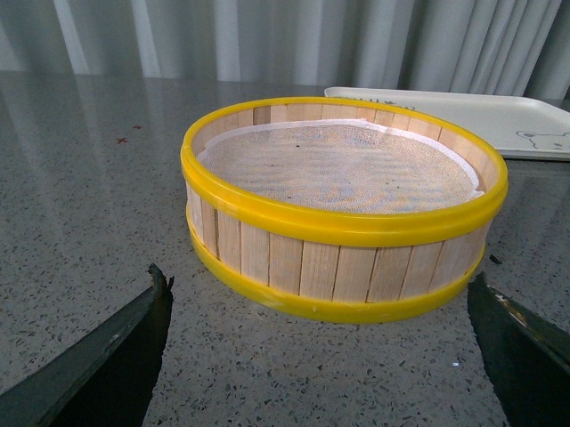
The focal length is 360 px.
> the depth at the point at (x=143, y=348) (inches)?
Around 3 inches.
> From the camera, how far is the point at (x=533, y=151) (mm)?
Approximately 407 millimeters.
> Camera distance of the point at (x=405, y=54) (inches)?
27 inches, roughly.
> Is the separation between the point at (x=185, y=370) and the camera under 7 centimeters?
no
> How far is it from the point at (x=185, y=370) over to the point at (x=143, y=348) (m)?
They're about 0.09 meters apart.
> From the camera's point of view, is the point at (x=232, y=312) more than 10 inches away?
no
